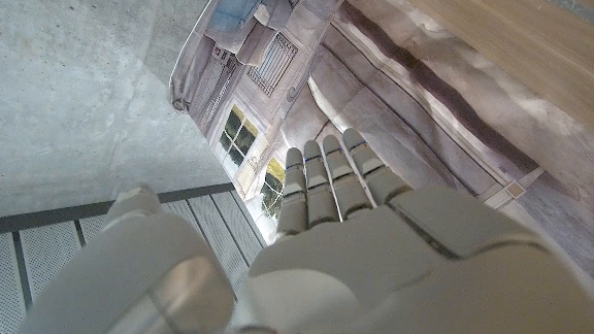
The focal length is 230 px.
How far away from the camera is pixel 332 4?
645 mm

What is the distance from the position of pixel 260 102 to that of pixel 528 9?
2.352 ft

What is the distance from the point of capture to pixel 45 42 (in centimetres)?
74.0

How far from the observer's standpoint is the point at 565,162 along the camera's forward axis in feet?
1.42

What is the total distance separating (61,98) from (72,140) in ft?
0.70

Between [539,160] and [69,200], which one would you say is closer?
[539,160]

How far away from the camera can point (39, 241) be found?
1.13 m

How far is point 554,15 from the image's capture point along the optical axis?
0.26 m

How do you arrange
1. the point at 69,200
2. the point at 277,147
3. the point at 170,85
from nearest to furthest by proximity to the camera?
the point at 277,147 < the point at 170,85 < the point at 69,200

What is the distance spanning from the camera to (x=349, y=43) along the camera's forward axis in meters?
0.61

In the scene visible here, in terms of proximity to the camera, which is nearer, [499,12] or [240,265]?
[499,12]

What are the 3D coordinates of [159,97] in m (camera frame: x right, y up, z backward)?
(-0.643, 0.299, -1.092)

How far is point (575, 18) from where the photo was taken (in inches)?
9.54

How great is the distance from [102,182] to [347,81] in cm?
139.6

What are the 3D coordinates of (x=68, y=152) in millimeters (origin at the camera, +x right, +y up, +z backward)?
(-1015, 61, -1043)

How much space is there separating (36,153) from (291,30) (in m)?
1.13

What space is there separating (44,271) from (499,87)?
177.9 cm

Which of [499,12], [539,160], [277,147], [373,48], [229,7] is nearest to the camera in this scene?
[499,12]

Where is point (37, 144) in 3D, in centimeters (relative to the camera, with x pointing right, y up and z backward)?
(-104.7, 8.2, -95.1)

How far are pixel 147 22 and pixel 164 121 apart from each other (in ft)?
1.50

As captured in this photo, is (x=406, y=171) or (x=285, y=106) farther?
(x=285, y=106)

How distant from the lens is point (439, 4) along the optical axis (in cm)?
44.3

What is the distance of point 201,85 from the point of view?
105.3cm
